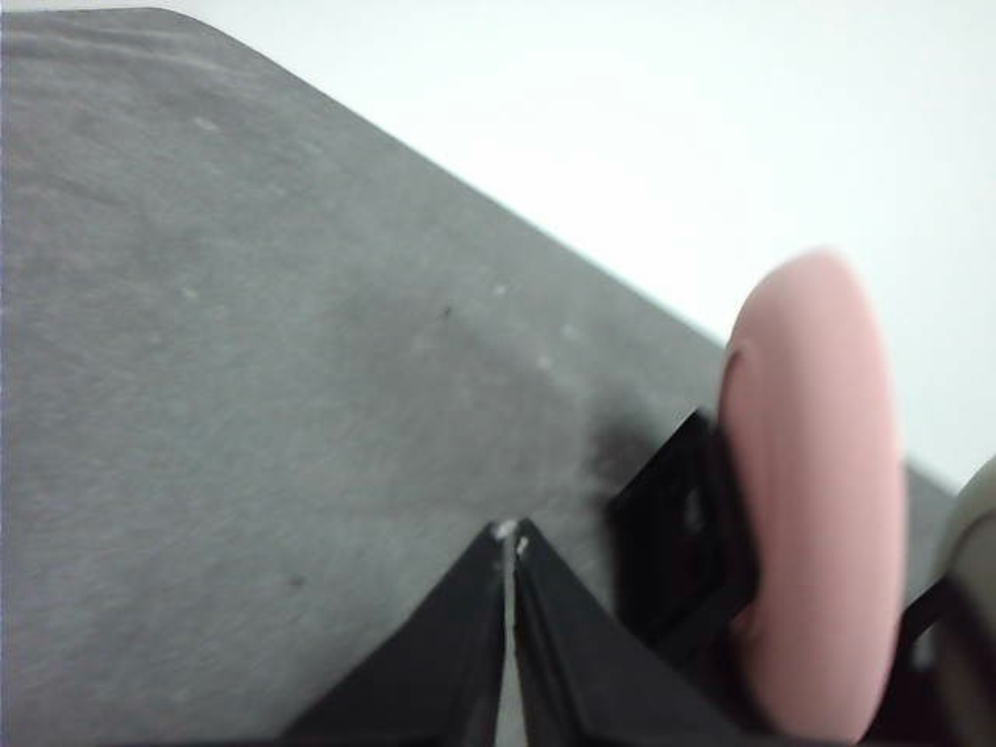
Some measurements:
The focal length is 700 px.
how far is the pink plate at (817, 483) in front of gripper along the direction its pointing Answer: 3.7 in.
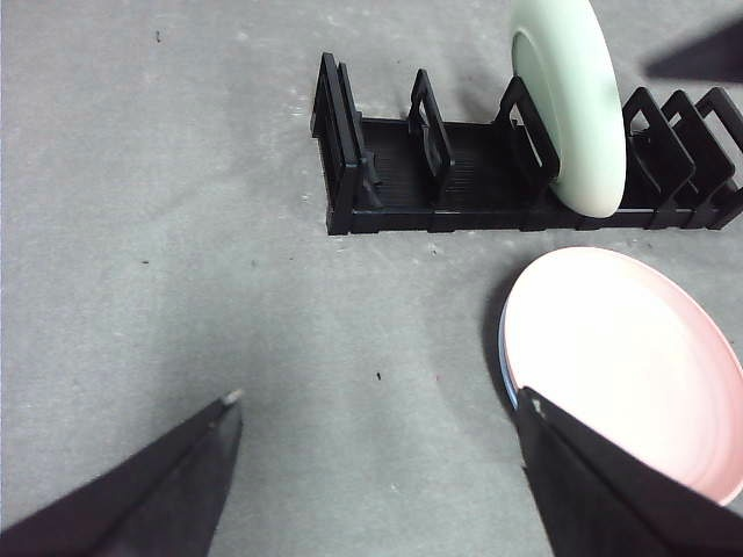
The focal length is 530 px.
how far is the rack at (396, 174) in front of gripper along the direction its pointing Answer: 14.0 in.
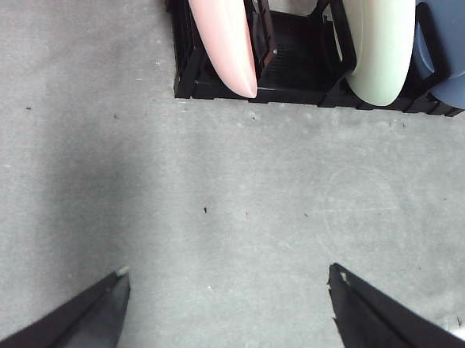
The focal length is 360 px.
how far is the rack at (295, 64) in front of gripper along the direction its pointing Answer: 13.4 in.
